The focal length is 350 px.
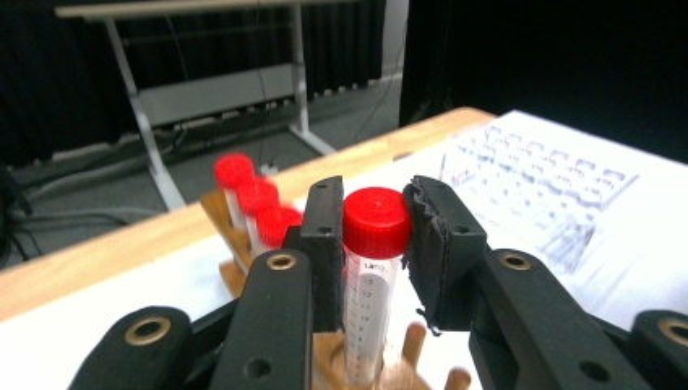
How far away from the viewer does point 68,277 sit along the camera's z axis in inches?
12.94

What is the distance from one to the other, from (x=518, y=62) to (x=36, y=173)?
2.07 metres

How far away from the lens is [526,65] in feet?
3.60

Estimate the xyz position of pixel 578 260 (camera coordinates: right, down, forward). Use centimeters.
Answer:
(21.4, 5.9, 32.0)

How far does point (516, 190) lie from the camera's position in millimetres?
325

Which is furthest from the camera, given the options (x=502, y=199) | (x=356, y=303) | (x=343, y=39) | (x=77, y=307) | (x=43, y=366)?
(x=343, y=39)

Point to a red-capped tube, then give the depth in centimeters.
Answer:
[370, 268], 9.6 centimeters

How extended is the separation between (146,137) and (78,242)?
0.48 m

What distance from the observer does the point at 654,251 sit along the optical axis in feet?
1.08

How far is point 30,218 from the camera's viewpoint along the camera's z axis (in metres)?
1.35

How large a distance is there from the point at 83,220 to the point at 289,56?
137.0cm

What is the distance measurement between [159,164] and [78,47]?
0.69m

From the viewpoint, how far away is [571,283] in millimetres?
299

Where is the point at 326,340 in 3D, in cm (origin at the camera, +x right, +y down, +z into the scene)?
(-0.8, 6.6, 16.0)

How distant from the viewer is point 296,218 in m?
0.16

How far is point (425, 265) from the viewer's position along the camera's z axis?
86 mm

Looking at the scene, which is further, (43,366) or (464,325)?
(43,366)

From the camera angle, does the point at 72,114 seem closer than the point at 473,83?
No
